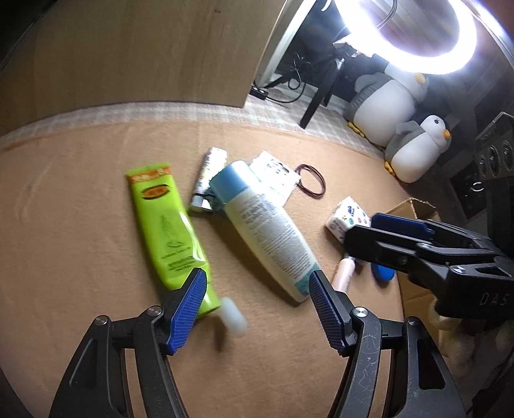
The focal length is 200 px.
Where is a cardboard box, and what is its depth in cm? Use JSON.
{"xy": [416, 299], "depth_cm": 20.7}
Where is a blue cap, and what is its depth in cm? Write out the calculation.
Position in the image: (236, 177)
Edge pixels: (213, 192), (251, 170)
Apparent size = √((251 - 213)² + (192 - 170)²) = 44 px
Actual size ≈ 4.0 cm
Depth = focal length × actual size / apparent size = 200 × 4.0 / 44 = 18.2 cm
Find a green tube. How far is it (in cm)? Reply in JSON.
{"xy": [175, 250], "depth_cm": 14.8}
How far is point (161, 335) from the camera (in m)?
0.06
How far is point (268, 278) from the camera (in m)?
0.18
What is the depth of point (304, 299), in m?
0.17
